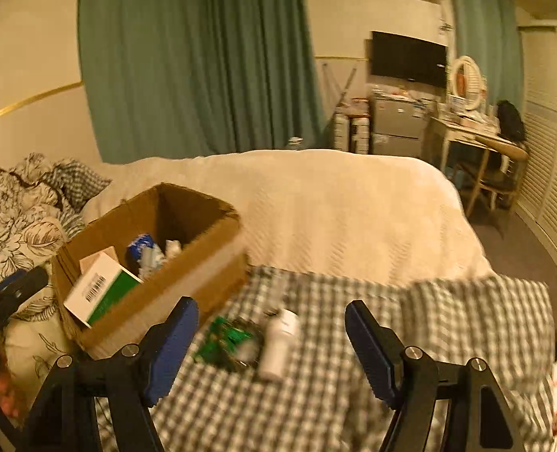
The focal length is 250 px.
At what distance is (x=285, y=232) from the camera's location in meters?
0.477

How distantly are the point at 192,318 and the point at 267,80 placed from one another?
8.058ft

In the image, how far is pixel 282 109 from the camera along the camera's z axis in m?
2.227

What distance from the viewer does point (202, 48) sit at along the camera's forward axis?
5.611 feet

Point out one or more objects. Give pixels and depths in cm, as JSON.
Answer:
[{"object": "cardboard box", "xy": [161, 288], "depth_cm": 25.0}, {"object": "checked blanket", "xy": [353, 408], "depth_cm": 22.2}]

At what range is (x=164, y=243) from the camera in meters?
0.485

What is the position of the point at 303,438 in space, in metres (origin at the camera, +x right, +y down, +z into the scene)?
(0.030, 0.236, 0.199)

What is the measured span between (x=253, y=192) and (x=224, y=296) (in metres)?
0.266

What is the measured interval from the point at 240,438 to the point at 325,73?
245.4 cm

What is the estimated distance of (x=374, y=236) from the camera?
18.32 inches

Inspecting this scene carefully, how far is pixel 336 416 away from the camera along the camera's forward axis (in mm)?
222

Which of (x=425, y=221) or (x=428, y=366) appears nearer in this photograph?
(x=428, y=366)

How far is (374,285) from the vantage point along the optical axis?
1.189 ft

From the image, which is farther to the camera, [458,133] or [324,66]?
[324,66]

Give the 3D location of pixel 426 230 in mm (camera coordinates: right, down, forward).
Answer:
(327, 6, 478)

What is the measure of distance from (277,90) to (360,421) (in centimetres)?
244.8

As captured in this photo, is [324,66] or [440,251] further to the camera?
[324,66]

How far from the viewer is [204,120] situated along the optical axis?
1.936 m
